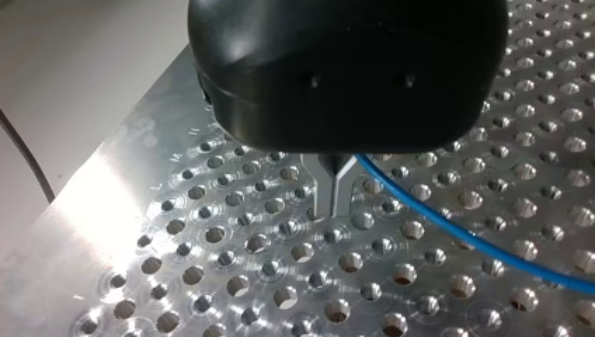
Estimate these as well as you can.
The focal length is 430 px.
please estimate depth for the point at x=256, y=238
About 18.1 centimeters.
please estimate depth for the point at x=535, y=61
About 23.0 centimeters.
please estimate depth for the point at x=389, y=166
About 19.7 centimeters.
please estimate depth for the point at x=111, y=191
About 21.1 centimeters.
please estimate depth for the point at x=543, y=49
About 23.6 centimeters.
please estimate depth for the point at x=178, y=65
About 28.2 centimeters.
